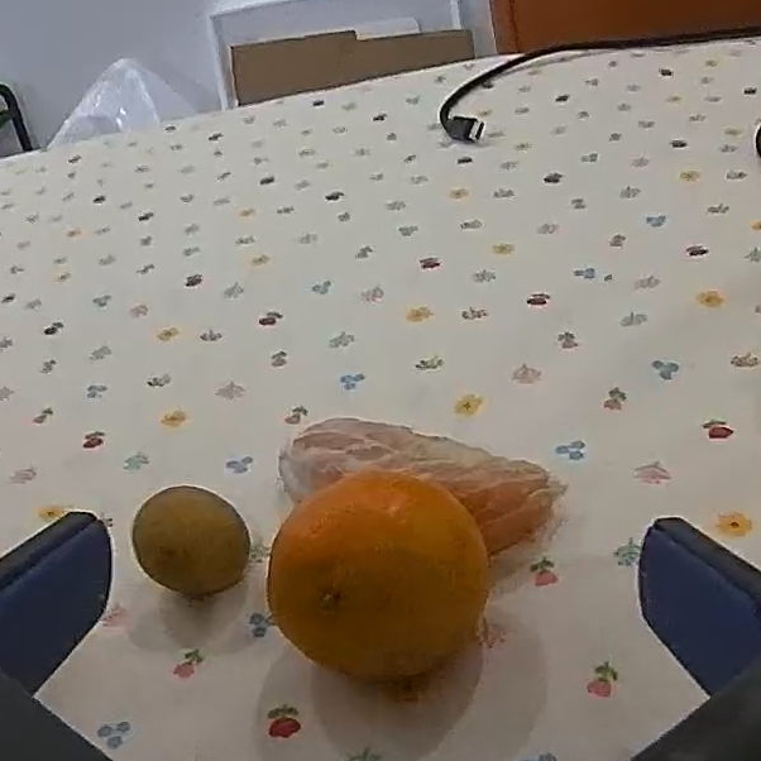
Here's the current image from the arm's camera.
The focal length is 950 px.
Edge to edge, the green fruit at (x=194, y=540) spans 1.1 inches.
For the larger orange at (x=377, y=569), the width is 1.6 inches.
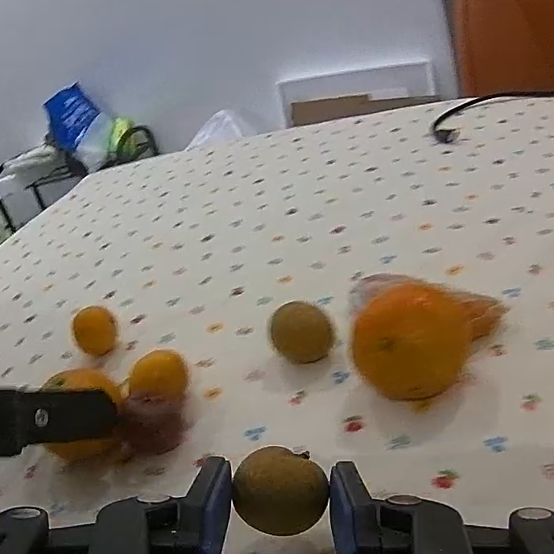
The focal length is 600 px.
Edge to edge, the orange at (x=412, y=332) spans 1.6 inches.
